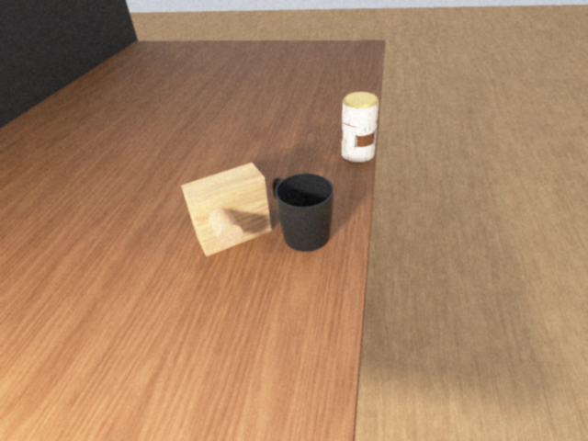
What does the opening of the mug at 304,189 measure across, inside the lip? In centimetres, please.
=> 8
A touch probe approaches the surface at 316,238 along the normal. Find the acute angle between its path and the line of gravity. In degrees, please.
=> 85
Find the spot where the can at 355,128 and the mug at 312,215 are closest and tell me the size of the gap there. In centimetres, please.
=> 18
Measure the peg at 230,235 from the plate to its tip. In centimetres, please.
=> 4
